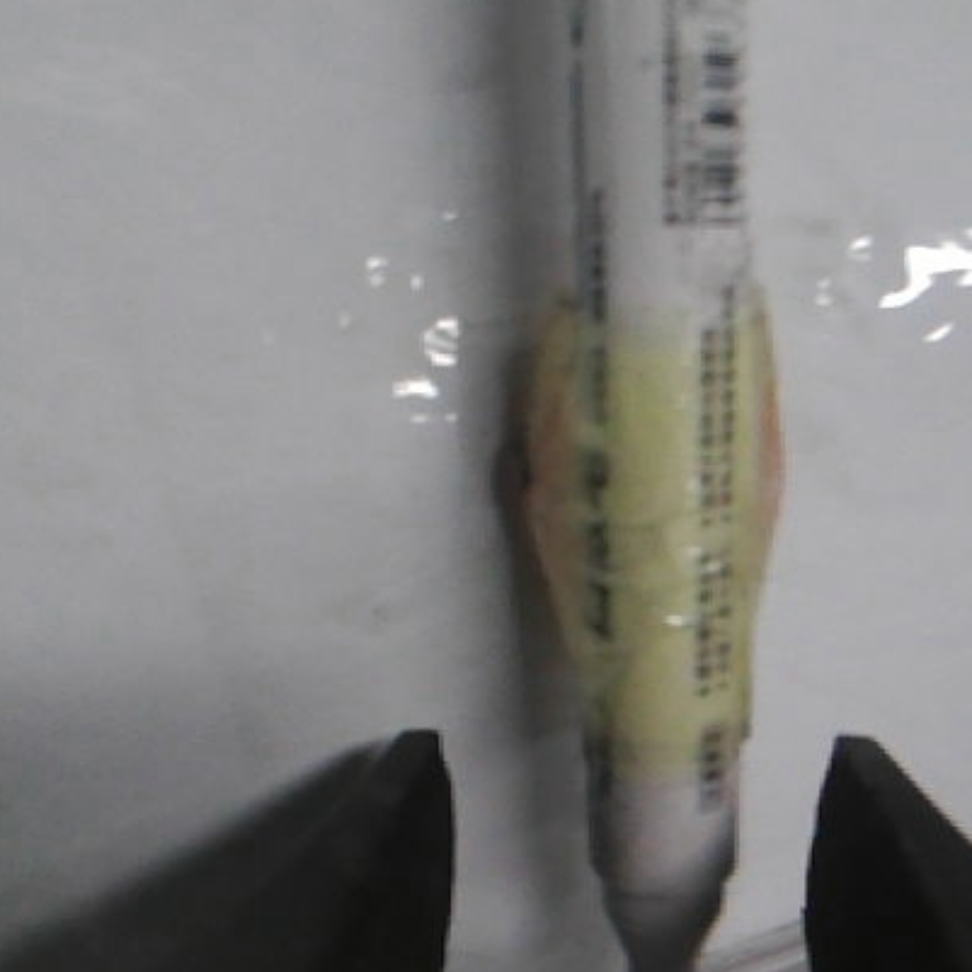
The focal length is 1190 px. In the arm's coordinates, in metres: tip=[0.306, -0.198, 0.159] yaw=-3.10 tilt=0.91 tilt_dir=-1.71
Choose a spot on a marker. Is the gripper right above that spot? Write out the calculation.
Marker: at (655, 578)
Going straight down, the gripper lands at: (598, 858)
Offset right in the image ≈ 0.000 m
Offset up in the image ≈ 0.024 m
Image right, in the arm's axes = (cos(yaw), sin(yaw)) = (cos(-3.10), sin(-3.10)) = (-0.999, -0.042)
Image up, in the arm's axes = (-sin(yaw), cos(yaw)) = (0.042, -0.999)
Move = offset right × image right + offset up × image up = 0.000 × (-0.999, -0.042) + 0.024 × (0.042, -0.999) = (0.001, -0.024) m
Goal = tip + move = (0.306, -0.198) + (0.001, -0.024) = (0.307, -0.222) m
Distance to move = √(0.001² + (-0.024)²) = 0.024 m
Lined up (within 0.02 m)? 0.024 ≥ 0.02, so no
